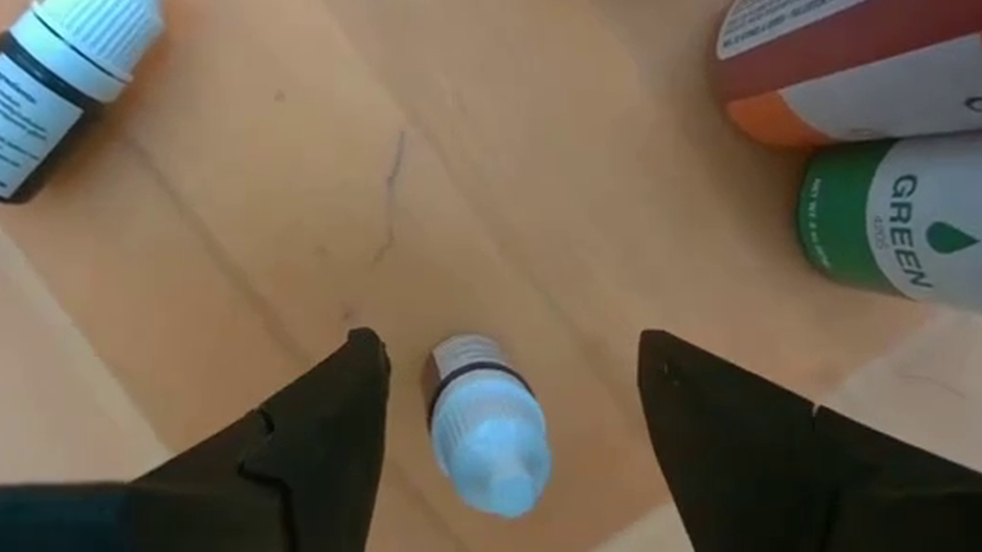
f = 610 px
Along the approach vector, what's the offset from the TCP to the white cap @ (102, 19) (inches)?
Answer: 0.3 inches
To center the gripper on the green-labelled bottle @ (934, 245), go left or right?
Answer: right
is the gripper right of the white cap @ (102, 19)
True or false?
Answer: true
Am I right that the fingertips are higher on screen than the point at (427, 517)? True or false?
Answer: true
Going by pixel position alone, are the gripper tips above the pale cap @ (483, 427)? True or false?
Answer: true
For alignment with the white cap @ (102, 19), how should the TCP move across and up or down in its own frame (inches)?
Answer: left 2.7 inches, up 2.2 inches
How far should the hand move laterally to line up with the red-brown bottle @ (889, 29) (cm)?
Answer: right 4.8 centimeters
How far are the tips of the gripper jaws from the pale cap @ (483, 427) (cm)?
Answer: 2.4 centimeters
